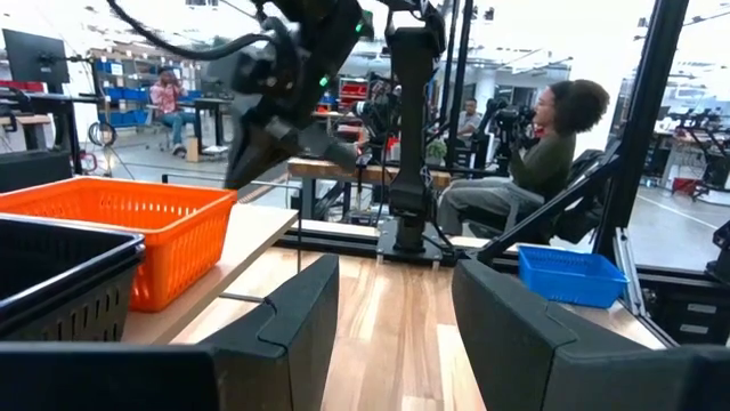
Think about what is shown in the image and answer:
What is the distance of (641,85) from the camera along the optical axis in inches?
23.52

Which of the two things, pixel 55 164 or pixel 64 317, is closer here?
pixel 64 317

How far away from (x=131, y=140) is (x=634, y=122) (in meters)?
5.270

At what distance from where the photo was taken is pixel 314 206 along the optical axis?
187.6cm

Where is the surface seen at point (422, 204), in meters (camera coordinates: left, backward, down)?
(-0.104, -0.699, -0.007)

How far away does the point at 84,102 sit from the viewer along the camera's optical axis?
136.78 inches

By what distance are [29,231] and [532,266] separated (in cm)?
68.4

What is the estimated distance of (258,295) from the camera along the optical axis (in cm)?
57.5

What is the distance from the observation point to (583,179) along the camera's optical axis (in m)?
0.660

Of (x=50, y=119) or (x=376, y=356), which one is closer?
(x=376, y=356)

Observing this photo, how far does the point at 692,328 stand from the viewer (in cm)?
67.5

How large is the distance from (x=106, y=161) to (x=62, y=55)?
1026 millimetres

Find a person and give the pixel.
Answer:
[536,160]

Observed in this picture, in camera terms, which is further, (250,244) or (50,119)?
(50,119)

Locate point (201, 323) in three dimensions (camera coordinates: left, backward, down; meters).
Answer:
(0.223, -0.493, 0.155)

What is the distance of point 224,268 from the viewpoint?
13.11 inches

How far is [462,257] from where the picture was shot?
2.373 feet

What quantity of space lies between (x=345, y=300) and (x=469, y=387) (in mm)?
228
